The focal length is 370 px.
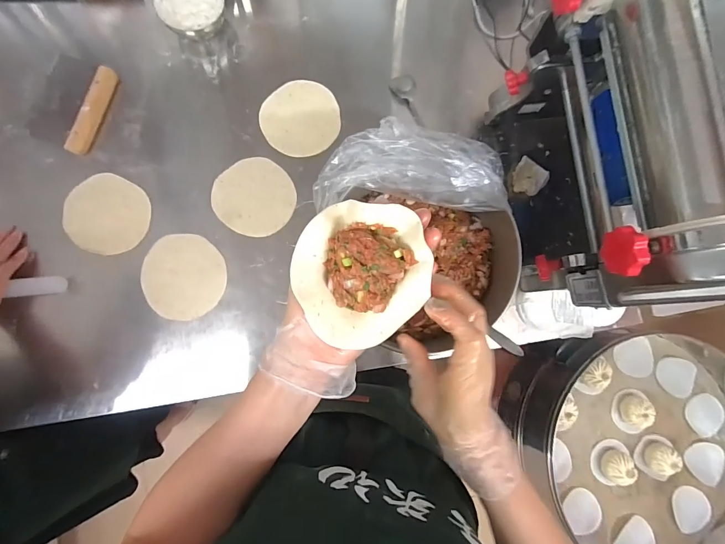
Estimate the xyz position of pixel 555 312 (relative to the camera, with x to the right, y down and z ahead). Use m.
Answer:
(0.330, 0.070, 0.635)

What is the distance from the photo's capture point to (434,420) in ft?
1.02

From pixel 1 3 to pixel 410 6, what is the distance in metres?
0.85

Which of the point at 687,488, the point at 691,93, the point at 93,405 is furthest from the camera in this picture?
the point at 687,488

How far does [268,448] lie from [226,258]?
380 mm

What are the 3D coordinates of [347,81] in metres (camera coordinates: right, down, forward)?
(-0.041, -0.506, 0.988)

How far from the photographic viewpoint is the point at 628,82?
382 millimetres

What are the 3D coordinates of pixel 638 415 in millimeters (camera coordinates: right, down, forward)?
(593, 307, 798)

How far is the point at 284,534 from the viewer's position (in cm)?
25.1

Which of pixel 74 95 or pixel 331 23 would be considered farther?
pixel 331 23

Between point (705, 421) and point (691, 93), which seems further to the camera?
point (705, 421)

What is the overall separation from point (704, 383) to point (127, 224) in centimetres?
122.7

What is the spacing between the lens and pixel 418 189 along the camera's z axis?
0.44 meters

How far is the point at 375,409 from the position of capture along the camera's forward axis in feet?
1.62

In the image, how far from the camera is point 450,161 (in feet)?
1.41

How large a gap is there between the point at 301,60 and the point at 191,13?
34.4 cm

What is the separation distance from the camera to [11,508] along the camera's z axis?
54.5 centimetres

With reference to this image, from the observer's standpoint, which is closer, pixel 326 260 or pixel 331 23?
pixel 326 260

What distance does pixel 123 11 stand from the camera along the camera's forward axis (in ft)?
2.17

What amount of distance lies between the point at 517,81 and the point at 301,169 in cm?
35.6

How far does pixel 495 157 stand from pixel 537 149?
0.26 meters

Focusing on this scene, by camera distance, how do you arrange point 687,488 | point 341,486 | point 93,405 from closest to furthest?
point 341,486 → point 93,405 → point 687,488

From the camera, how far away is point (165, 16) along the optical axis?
59.1 cm
